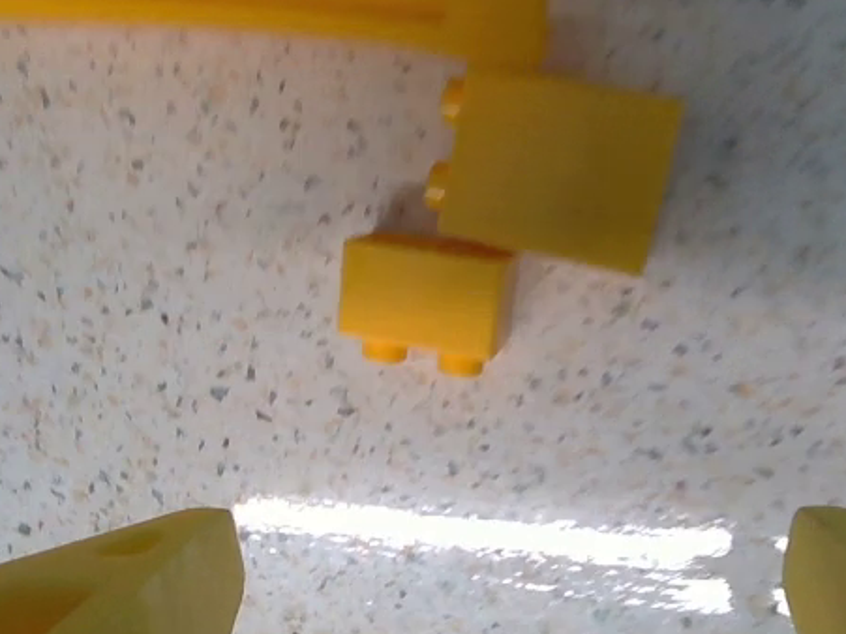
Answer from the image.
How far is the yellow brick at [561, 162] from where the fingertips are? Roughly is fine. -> 66 millimetres
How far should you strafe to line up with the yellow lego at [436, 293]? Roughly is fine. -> 14 millimetres left
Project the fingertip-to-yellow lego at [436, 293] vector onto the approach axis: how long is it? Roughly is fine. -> 54 millimetres
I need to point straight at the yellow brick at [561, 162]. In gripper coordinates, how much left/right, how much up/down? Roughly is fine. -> 9 millimetres right; 32 millimetres up
